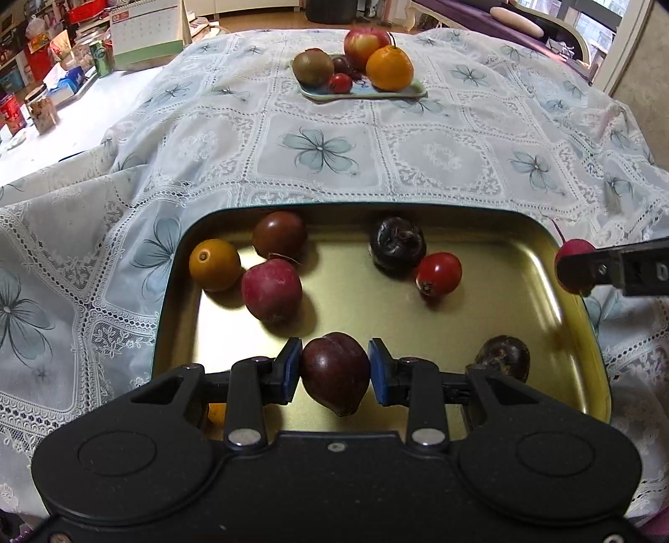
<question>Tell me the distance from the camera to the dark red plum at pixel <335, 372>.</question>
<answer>12.7 cm</answer>
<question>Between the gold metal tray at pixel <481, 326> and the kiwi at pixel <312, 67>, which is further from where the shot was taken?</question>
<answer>the kiwi</answer>
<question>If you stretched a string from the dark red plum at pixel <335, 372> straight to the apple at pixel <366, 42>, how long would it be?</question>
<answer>45.9 cm</answer>
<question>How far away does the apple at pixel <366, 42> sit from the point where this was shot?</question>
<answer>37.2 cm</answer>
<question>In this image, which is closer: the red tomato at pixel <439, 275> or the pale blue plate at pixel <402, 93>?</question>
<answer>the red tomato</answer>
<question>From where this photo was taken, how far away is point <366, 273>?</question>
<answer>23.8 cm</answer>
